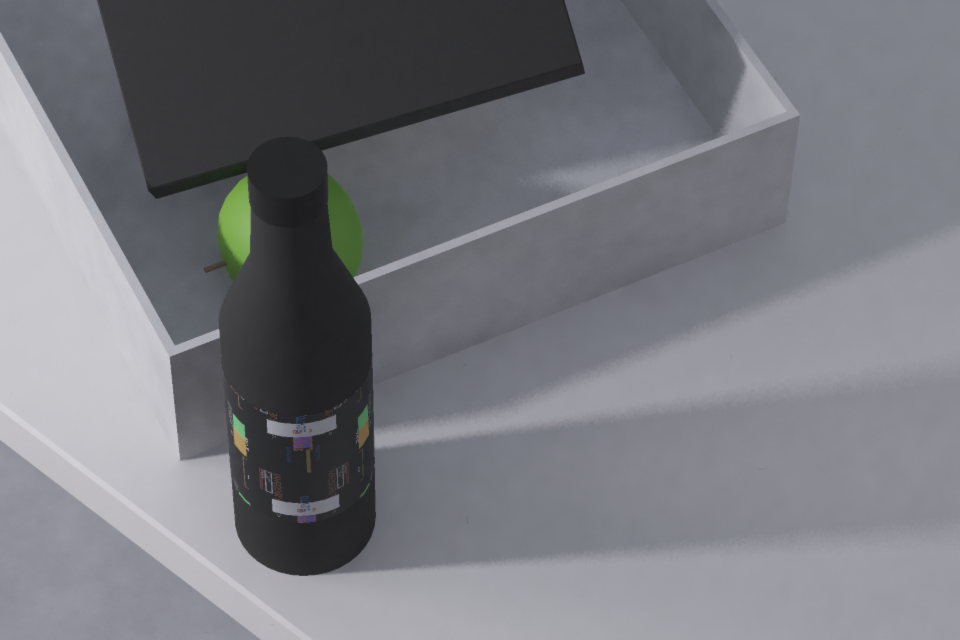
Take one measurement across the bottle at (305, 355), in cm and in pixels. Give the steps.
True size ≈ 5.9 cm
Edge pixels: (221, 358), (371, 354)
Size in pixels = sqrt((371 - 221)^2 + (358 - 354)^2) = 150 px
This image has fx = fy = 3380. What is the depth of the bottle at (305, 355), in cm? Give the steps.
Distance from the camera = focal length * true size / size in pixels = 3380 * 5.9 / 150 = 132.9 cm
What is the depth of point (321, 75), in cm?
147.3
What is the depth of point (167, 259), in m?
1.518
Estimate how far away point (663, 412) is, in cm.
147.4
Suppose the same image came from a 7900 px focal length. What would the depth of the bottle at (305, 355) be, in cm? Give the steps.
Distance from the camera = focal length * true size / size in pixels = 7900 * 5.9 / 150 = 310.7 cm
